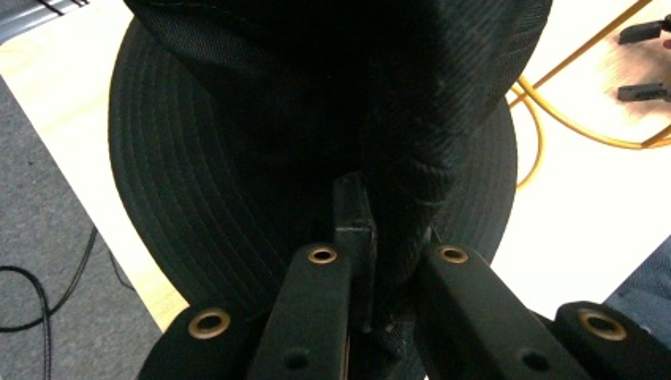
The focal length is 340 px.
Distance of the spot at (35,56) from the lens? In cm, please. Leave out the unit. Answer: 37.8
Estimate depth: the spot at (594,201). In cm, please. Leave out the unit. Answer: 40.1
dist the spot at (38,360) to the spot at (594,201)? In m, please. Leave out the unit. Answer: 1.208
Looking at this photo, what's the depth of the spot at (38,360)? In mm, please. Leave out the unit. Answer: 851
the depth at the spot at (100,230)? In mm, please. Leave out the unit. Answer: 338
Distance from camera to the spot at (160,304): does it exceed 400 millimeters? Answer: Nope
